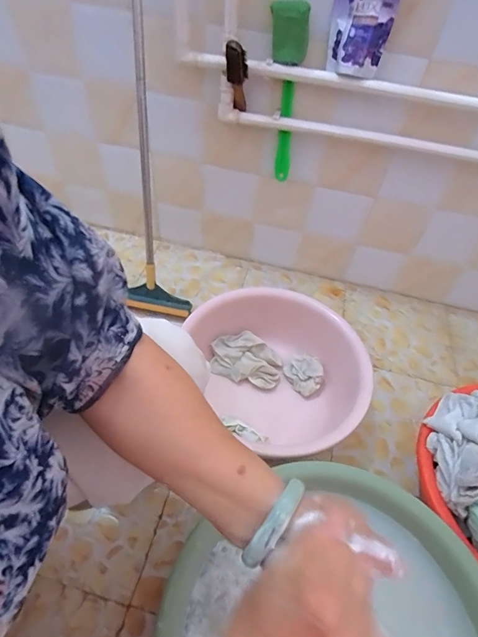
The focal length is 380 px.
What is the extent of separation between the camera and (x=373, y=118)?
2.577 ft

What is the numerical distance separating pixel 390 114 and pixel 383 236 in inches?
12.68

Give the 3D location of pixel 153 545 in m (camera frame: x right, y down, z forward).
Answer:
(-0.151, 0.398, 0.662)

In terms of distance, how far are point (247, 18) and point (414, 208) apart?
1.807 feet

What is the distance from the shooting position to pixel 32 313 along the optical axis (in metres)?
0.245

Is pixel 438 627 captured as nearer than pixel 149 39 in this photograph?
Yes

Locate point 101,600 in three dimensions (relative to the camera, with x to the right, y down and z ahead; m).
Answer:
(-0.220, 0.451, 0.605)

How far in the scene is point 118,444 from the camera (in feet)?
1.057

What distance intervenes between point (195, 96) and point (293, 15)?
0.233 metres

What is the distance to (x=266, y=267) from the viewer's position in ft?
3.816

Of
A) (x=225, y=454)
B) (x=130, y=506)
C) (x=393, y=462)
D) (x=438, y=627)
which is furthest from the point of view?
(x=393, y=462)

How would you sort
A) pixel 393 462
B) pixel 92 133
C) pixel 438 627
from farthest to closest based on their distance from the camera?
pixel 92 133
pixel 393 462
pixel 438 627

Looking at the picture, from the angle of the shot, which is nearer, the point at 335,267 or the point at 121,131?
the point at 121,131

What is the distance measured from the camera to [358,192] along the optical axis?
0.932m

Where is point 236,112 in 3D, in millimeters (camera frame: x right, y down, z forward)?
(-5, -451, 827)

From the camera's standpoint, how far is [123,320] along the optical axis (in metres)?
0.319

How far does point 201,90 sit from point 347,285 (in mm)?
655

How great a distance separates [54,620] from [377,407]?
2.374 ft

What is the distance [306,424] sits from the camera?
0.848 m

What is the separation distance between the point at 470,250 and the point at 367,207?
27.9cm

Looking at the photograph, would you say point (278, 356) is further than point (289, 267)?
No

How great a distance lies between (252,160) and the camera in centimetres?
90.3

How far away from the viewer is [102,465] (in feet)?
1.350
